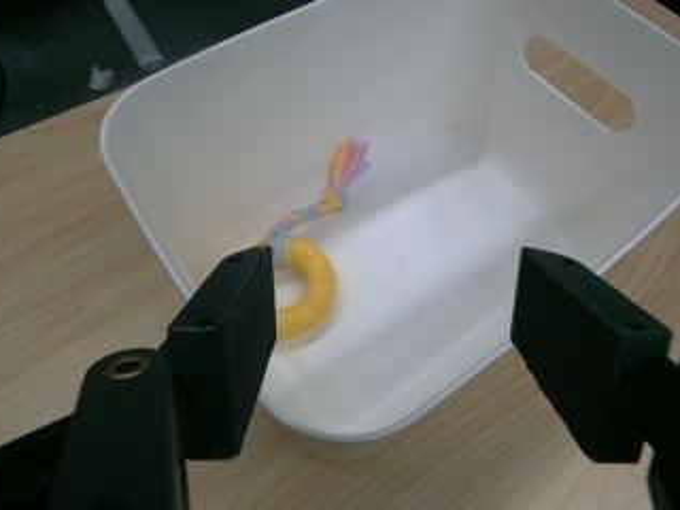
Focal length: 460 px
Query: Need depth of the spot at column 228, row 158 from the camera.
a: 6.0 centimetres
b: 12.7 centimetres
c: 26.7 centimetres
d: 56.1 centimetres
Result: c
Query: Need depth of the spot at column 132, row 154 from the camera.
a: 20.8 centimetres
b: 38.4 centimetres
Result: a
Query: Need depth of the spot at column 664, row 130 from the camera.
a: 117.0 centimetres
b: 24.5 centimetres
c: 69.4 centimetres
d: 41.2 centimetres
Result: b
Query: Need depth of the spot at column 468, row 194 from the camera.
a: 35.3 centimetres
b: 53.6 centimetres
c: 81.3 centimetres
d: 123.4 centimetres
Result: a
